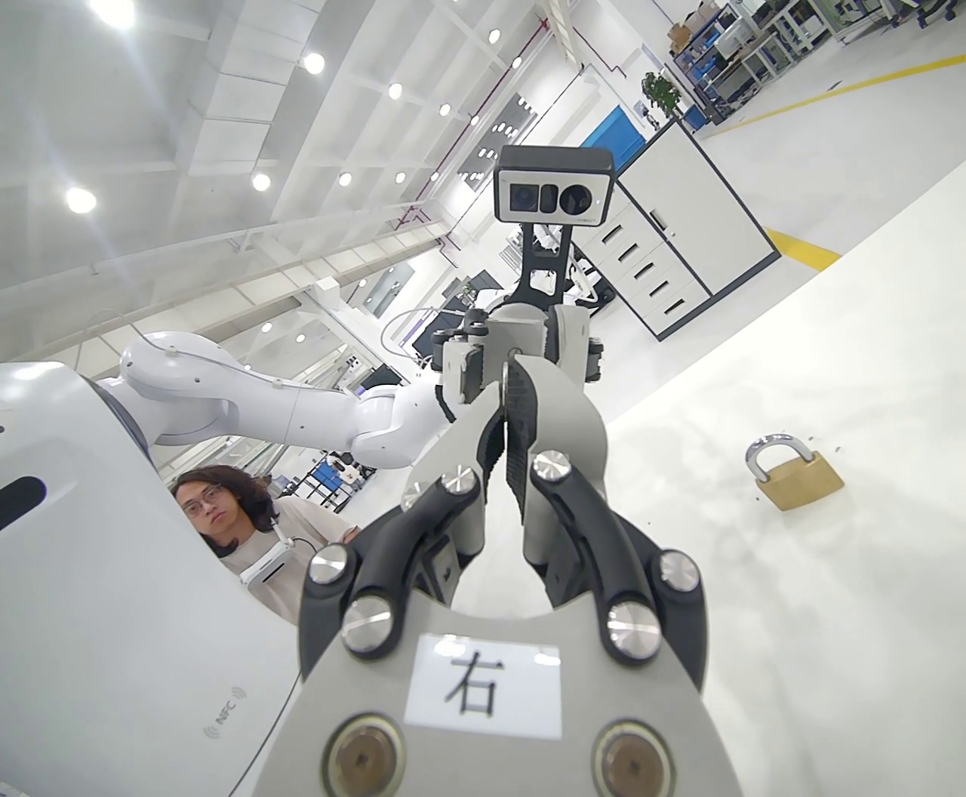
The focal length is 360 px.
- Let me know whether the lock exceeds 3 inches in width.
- no
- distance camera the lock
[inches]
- about 9 inches
